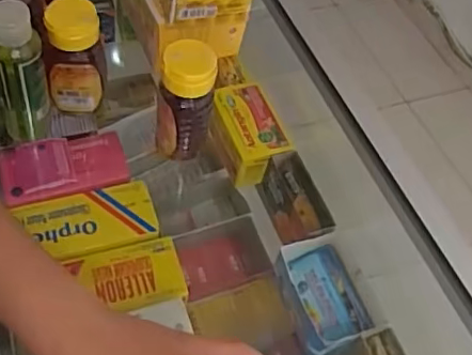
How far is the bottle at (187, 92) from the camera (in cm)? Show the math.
Endpoints: (193, 39), (177, 159)
Physical size ≈ 9.2 cm
Apparent size = √((193 − 177)² + (159 − 39)²) = 121 px
Focal length ≈ 600 px
Depth = focal length × physical size ÷ apparent size = 600 × 9.2 ÷ 121 = 45.6 cm
